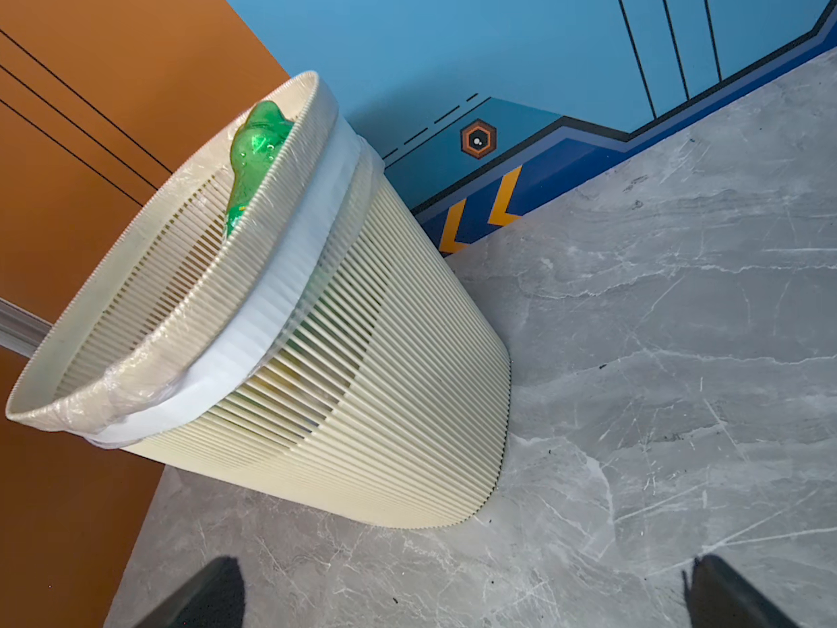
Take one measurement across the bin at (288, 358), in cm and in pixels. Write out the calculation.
Actual span ≈ 23.8 cm
Edges: (239, 484), (344, 121)
Span in pixels = √((344 − 239)² + (484 − 121)²) = 378 px
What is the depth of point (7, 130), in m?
0.51
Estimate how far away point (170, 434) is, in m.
0.25
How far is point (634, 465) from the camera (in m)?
0.35
